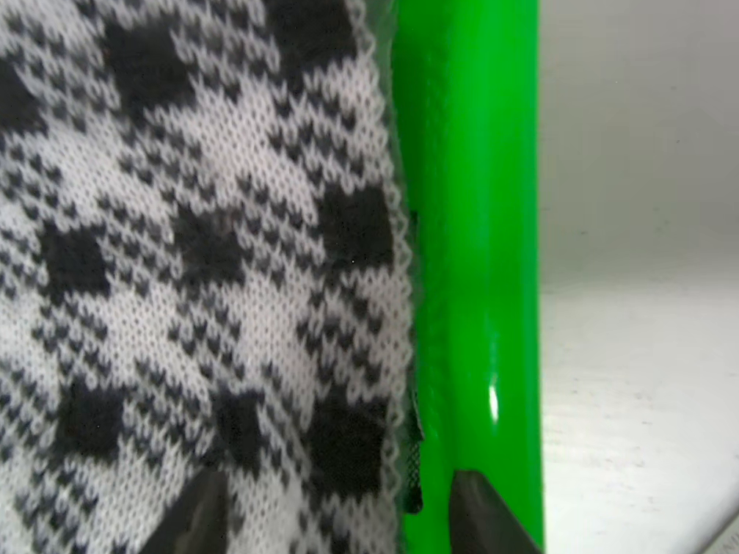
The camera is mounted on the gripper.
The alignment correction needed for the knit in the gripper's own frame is eighty-eight millimetres to the left and twenty-four millimetres up.
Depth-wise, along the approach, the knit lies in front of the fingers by fifty-nine millimetres.
